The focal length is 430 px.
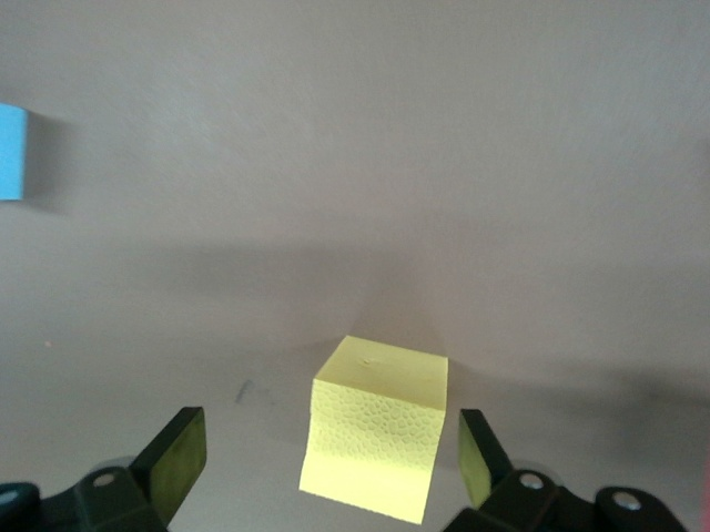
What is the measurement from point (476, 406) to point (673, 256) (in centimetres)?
12.4

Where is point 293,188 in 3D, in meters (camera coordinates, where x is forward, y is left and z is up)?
(0.240, 0.036, 0.046)

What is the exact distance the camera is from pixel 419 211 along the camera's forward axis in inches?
8.94

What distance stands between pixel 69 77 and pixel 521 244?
0.925 ft

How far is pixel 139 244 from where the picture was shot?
27.0cm

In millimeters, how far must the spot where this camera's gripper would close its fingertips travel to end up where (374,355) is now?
67

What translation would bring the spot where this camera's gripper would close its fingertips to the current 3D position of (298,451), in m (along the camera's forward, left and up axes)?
(0.108, 0.028, -0.053)

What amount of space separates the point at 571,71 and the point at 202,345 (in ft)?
0.84

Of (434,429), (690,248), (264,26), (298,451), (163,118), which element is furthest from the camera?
(298,451)

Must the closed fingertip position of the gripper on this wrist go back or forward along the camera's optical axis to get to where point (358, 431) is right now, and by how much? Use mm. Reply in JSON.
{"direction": "forward", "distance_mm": 20}

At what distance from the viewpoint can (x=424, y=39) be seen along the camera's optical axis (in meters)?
0.21

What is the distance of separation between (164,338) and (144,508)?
8.23 inches

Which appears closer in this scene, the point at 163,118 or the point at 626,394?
the point at 626,394

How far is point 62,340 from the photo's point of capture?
0.30 metres

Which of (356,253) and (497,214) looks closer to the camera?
(497,214)

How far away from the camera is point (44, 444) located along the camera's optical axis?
1.056 ft

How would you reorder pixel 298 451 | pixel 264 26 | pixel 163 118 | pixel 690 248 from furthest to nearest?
pixel 298 451 > pixel 163 118 > pixel 264 26 > pixel 690 248

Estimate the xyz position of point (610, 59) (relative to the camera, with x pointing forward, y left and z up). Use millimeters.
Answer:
(195, -115, 97)

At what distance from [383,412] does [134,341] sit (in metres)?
0.19

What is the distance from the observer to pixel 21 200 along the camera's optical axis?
0.931 feet

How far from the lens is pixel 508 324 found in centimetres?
22.8

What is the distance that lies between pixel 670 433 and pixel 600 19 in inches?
8.16

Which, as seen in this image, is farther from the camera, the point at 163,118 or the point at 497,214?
the point at 163,118

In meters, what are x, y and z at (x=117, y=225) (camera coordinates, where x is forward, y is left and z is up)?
(0.271, 0.153, 0.029)

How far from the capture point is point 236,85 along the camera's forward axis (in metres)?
0.24

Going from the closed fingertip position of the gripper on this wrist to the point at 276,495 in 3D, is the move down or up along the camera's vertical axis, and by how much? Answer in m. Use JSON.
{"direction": "down", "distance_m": 0.087}

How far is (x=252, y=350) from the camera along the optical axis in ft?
0.87
